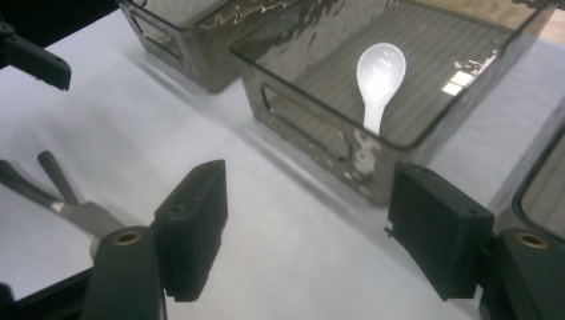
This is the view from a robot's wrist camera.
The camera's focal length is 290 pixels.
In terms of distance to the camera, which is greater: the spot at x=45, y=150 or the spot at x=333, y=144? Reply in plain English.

Looks like the spot at x=45, y=150.

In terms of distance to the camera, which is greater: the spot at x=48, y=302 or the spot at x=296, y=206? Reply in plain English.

Looks like the spot at x=296, y=206.

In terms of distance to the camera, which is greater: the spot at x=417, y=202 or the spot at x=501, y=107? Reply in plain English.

Looks like the spot at x=501, y=107.

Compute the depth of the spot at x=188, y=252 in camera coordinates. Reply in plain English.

68 millimeters, roughly.

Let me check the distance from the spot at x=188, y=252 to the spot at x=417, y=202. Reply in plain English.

~64 millimeters

